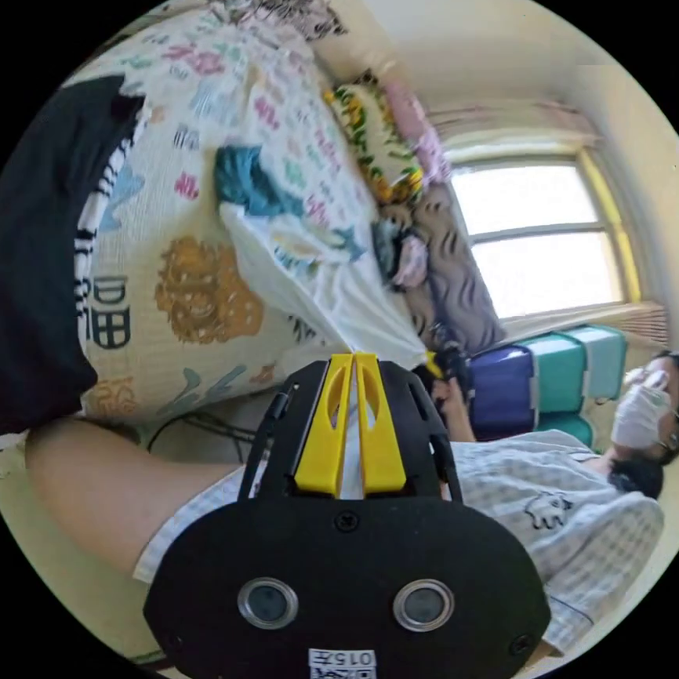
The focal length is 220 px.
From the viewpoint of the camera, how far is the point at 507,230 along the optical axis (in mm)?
1616

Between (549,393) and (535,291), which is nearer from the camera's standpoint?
(549,393)

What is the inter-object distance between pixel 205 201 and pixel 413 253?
126.5cm

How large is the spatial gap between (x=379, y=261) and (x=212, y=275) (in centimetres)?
112.9

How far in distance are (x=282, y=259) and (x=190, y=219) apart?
0.875ft

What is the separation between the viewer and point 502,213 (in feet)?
5.35

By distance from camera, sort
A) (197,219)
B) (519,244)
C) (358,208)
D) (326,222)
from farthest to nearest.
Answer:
(519,244) > (358,208) > (326,222) > (197,219)

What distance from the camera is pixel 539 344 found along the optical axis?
113.0cm

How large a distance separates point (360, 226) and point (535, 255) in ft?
6.13

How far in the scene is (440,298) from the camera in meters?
1.52

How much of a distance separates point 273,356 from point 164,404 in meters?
0.27

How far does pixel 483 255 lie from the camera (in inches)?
70.17

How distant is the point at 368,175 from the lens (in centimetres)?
136.0

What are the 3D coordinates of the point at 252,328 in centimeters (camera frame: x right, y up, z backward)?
(-19.3, 2.6, -46.9)

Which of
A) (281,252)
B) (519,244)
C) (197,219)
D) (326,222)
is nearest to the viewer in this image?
(197,219)

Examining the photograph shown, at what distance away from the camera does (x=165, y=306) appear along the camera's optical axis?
31.0 cm

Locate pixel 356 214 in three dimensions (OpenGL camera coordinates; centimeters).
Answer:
(8.5, 70.4, -112.7)

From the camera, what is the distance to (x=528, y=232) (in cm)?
151.5

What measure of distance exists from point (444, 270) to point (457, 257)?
0.496 ft

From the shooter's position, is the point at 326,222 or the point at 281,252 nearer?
the point at 281,252

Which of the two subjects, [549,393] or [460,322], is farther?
[460,322]

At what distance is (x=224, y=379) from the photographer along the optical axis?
1.400 feet

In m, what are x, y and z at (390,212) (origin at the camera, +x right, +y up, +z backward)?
(0.396, 1.025, -1.569)
